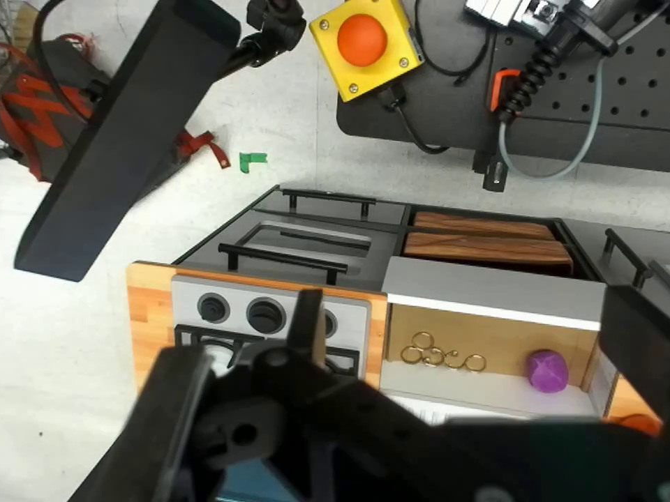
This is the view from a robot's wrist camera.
Teleop here, how wide is the purple lumpy ball so I can set the jaws?
Looks like 6.2 cm.
Say the depth of the long white sink.
The long white sink sits about 79.8 cm away.
Straight-line distance, the purple lumpy ball near x=547, y=371 to the long white sink near x=495, y=284?
Roughly 15.4 cm in a straight line.
